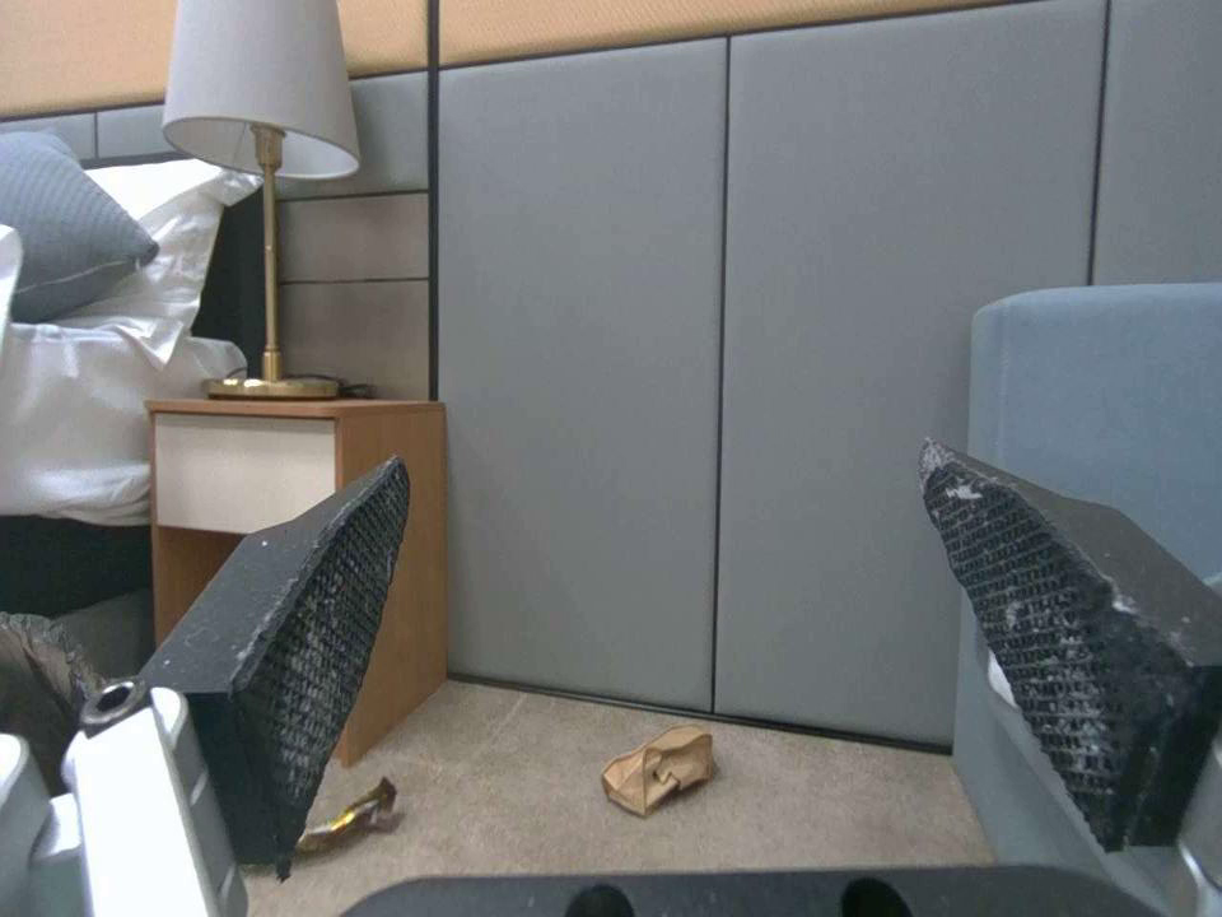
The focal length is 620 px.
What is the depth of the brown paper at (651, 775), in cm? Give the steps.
Physical size: about 17.2 cm
Edges: (609, 798), (711, 744)
Size in pixels = sqrt((711 - 609)^2 + (798 - 744)^2) = 115 px
Depth = focal length * physical size / size in pixels = 620 * 17.2 / 115 = 92.7 cm
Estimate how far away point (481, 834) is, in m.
0.866
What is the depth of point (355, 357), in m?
1.142
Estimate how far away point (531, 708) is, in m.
1.160
